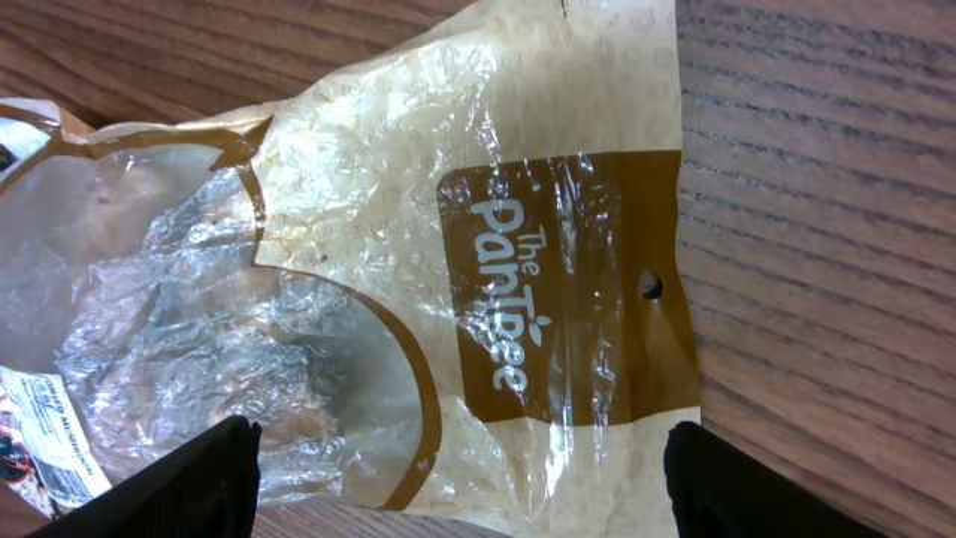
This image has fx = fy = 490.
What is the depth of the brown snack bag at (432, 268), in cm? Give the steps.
Actual size ≈ 16.6 cm
Edges: (73, 268), (675, 268)
Size in pixels = 675 - 73 = 602 px
Depth = focal length * actual size / size in pixels = 490 * 16.6 / 602 = 13.5 cm
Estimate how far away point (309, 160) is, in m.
0.124
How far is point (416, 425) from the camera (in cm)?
13.6
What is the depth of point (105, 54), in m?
0.161
